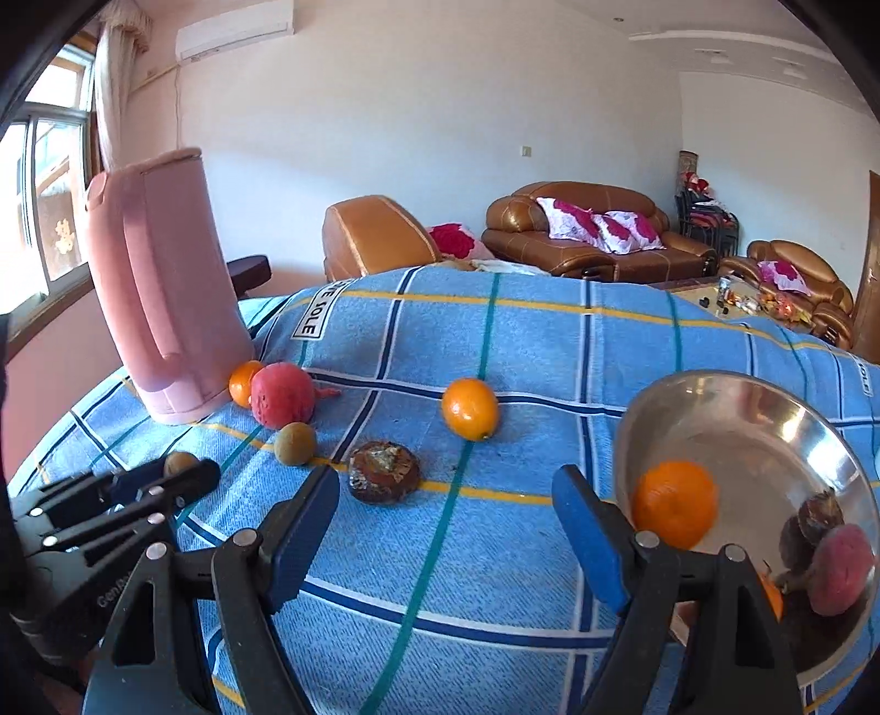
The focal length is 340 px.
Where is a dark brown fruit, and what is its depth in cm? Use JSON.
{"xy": [383, 470], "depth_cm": 17.4}
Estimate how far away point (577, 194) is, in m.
2.29
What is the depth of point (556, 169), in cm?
237.8
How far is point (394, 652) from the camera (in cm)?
10.8
